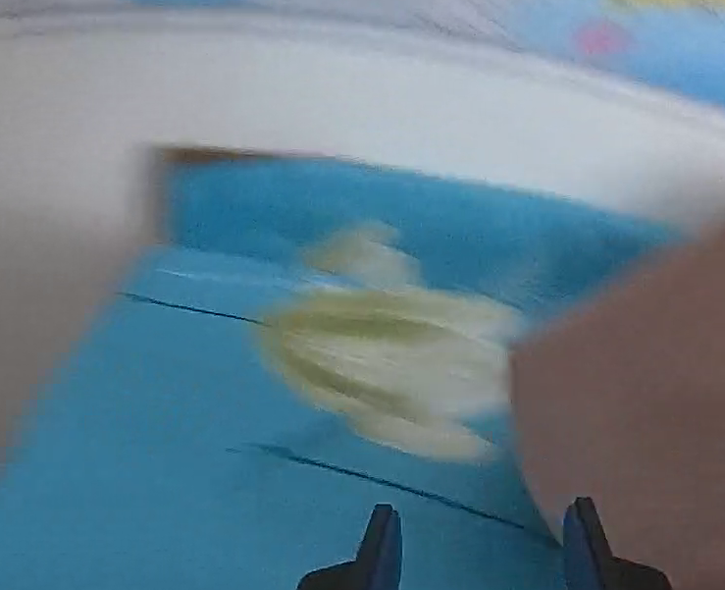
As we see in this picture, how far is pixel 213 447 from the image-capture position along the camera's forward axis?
11.21 inches

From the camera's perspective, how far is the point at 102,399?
0.991 ft

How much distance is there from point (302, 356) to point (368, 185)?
0.568 feet

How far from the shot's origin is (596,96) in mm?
410

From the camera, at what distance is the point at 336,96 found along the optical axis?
1.442 feet

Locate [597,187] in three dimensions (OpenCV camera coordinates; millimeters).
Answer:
(182, -89, 451)

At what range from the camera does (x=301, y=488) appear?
270 millimetres

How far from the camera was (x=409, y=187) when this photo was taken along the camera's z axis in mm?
465

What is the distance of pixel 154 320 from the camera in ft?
1.18

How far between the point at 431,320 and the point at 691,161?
0.25m

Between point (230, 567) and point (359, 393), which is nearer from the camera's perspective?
point (230, 567)

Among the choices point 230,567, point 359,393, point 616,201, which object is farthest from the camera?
point 616,201

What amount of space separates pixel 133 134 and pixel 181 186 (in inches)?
2.42

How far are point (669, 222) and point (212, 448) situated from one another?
1.292 feet

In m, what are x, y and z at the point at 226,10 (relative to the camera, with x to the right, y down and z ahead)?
(-0.107, -0.209, 0.407)

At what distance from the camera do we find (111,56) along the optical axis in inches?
17.09

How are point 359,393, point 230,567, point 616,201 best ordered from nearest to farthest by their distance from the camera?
1. point 230,567
2. point 359,393
3. point 616,201

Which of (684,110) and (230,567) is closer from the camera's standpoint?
(230,567)

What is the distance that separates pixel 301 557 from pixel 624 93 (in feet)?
1.24

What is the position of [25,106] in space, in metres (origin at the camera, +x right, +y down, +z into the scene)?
(-0.304, -0.171, 0.463)

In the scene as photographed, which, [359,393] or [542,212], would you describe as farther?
[542,212]

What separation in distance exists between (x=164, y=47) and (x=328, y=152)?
6.20 inches

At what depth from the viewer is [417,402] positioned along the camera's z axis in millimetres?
325
